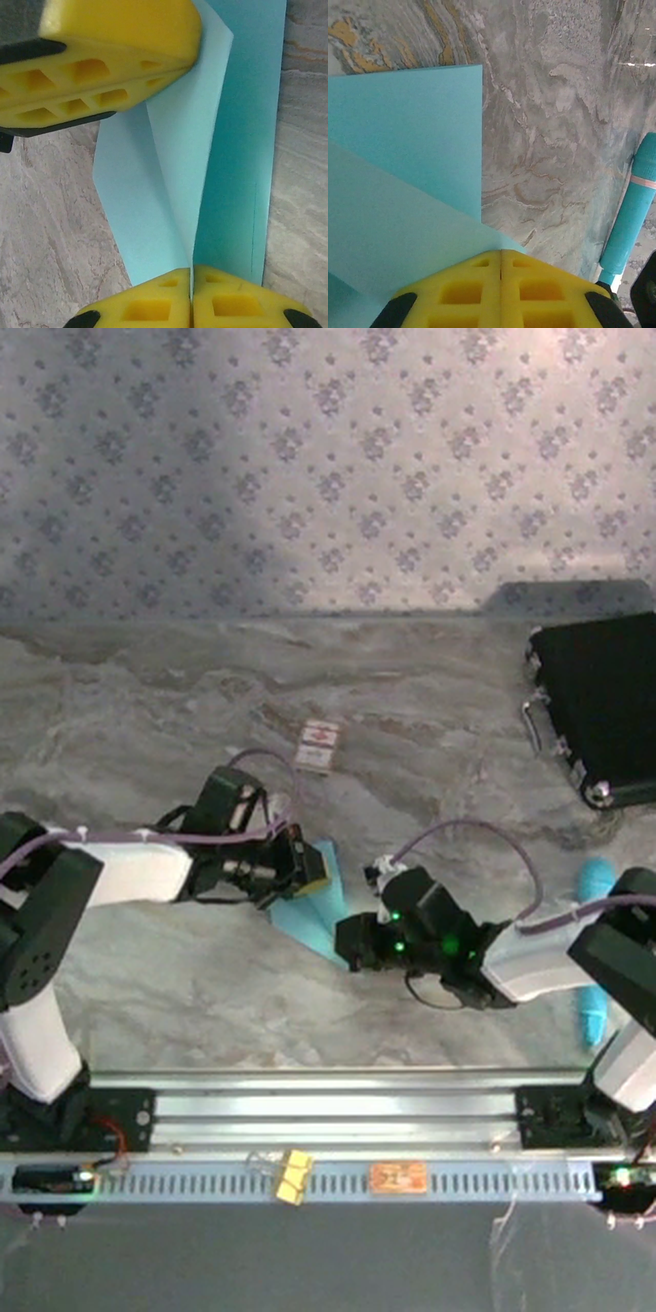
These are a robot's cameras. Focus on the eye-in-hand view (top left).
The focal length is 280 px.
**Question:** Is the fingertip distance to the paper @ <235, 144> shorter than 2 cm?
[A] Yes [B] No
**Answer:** [B]

